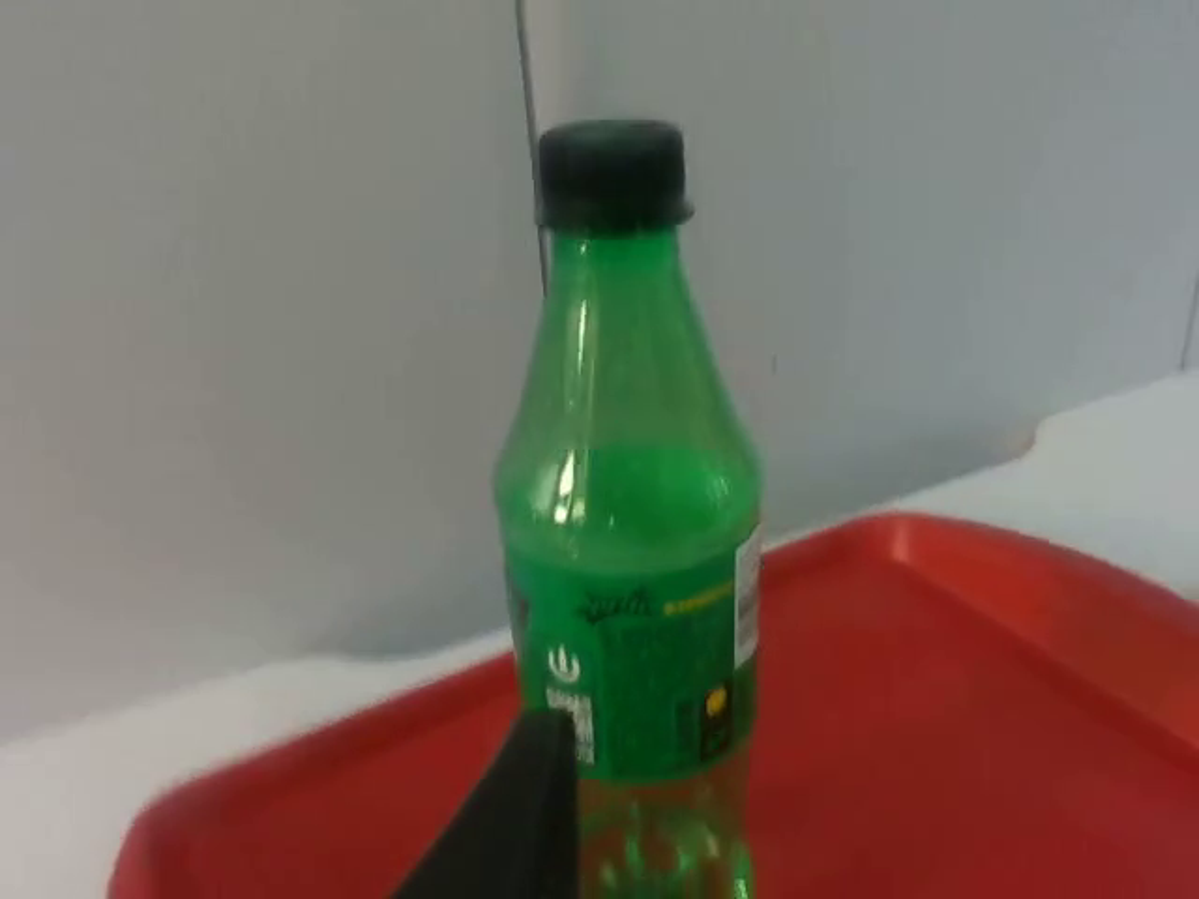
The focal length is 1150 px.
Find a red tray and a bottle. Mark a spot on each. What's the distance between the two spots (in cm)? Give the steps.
Red tray: pixel (980, 722), depth ≈ 42.1 cm
Bottle: pixel (626, 472), depth ≈ 23.9 cm
Difference across the image ≈ 16.0 cm
Depth difference = 42.1 - 23.9 = 18.2 cm
Total distance = sqrt(difference across the image^2 + depth difference^2) = sqrt(16.0^2 + 18.2^2) = 24.2 cm
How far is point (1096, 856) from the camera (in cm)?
36.5
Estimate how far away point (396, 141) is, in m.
0.40
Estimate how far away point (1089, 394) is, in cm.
64.1
